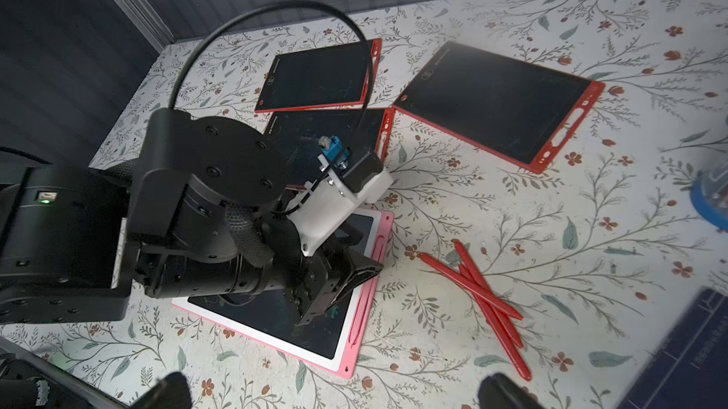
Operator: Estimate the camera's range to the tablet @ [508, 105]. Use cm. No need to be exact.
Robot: 39
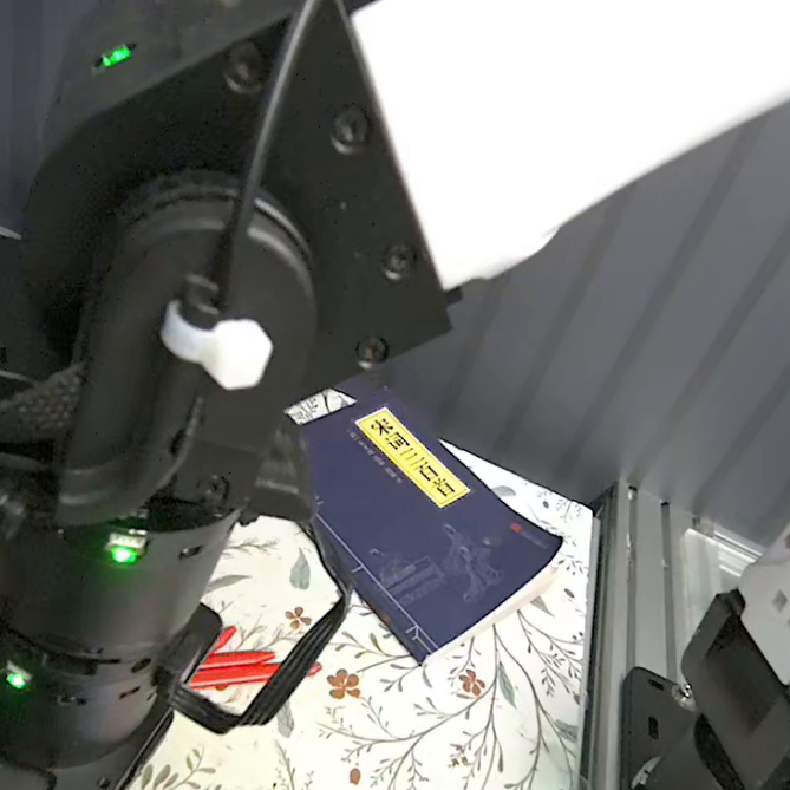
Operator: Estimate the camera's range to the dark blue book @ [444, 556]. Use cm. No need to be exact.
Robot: 50
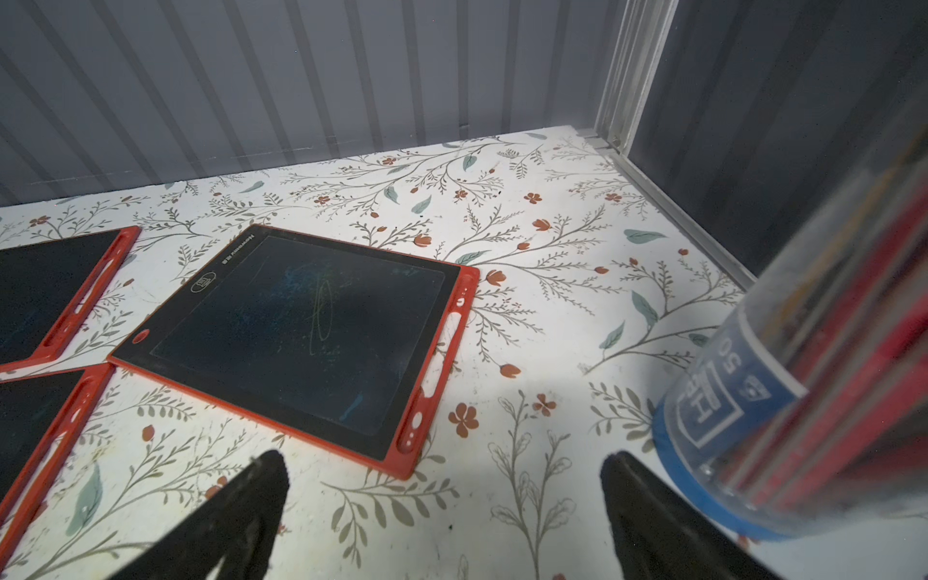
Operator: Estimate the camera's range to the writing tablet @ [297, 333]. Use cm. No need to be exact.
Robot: 22
